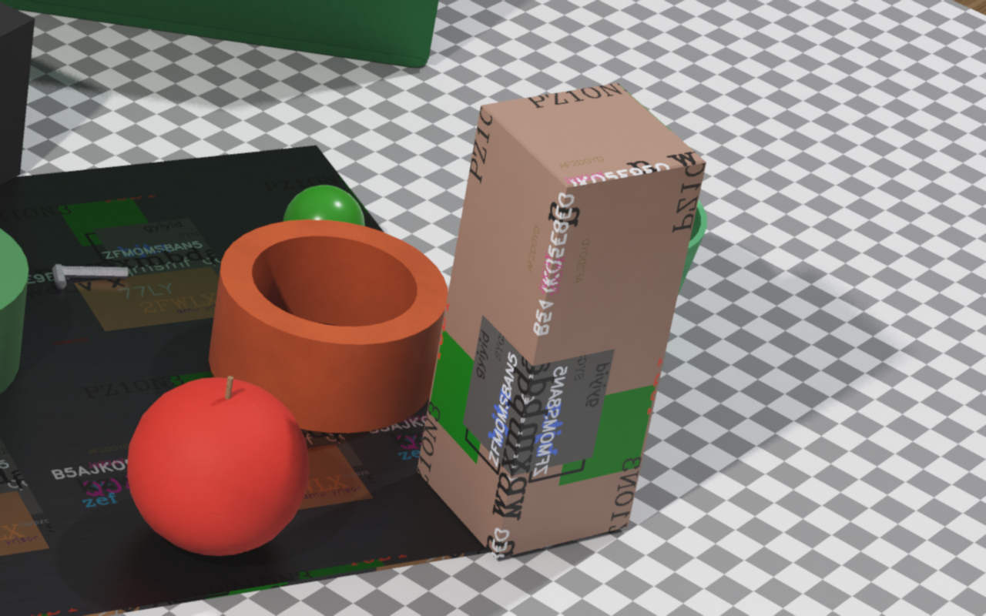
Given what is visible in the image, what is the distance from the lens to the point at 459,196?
5.803 ft

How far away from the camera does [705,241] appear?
69.64 inches

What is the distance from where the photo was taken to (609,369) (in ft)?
4.86

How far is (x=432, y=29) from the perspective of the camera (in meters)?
1.86

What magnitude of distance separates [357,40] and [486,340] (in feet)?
1.36

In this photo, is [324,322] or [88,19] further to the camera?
[88,19]

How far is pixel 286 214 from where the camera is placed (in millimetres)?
1674

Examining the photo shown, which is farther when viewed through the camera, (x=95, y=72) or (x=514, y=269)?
(x=95, y=72)

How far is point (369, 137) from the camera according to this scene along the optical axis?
180.5cm

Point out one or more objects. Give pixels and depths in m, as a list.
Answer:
- hex key (86, 273): 1.645 m
- box (558, 316): 1.447 m

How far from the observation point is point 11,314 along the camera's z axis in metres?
1.54

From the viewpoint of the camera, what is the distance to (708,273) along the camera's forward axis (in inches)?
68.61

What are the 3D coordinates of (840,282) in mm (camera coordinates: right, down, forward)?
(174, -13, 1755)

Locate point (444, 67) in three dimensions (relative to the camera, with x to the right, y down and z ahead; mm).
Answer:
(-26, -130, 1882)

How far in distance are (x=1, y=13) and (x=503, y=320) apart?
343 millimetres

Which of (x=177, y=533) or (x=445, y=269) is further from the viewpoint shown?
(x=445, y=269)

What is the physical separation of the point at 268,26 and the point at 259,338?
34.6 centimetres

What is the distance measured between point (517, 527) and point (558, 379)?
0.250ft
